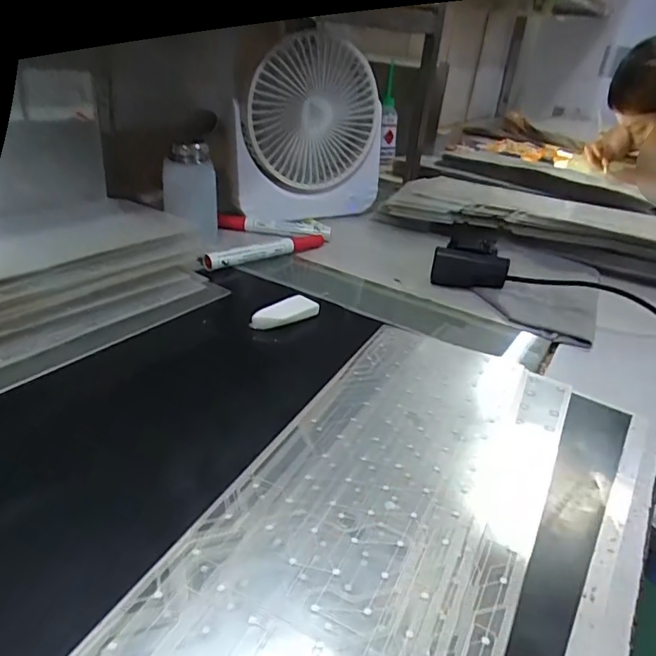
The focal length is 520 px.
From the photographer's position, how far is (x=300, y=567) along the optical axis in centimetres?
22.5

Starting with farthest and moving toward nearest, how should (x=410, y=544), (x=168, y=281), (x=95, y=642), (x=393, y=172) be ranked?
(x=393, y=172) > (x=168, y=281) > (x=410, y=544) > (x=95, y=642)

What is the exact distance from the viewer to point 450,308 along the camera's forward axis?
47.3 cm

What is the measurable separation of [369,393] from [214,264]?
0.754 feet

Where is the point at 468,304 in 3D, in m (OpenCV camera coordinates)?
(0.130, -0.022, 0.486)

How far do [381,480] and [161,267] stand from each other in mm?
250

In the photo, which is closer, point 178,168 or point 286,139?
point 178,168

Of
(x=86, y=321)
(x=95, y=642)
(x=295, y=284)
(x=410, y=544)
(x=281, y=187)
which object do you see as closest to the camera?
(x=95, y=642)

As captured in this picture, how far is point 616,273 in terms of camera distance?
22.16 inches

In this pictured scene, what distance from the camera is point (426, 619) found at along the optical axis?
20.9 centimetres

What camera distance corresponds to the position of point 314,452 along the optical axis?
289 millimetres

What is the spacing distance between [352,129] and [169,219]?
0.924 ft

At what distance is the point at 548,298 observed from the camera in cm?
49.3

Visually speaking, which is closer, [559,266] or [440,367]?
[440,367]

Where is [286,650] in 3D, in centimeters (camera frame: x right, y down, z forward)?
(-1.5, 11.8, 19.3)

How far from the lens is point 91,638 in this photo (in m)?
0.193

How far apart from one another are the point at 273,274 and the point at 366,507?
30.1 cm

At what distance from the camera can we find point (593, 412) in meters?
0.358

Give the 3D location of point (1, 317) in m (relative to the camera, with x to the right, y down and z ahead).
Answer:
(-0.207, -0.006, 0.333)

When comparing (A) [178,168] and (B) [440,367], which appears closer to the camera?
(B) [440,367]

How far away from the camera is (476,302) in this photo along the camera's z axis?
0.488 meters

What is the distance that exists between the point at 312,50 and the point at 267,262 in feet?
0.782

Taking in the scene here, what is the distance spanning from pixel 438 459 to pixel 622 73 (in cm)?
121.3
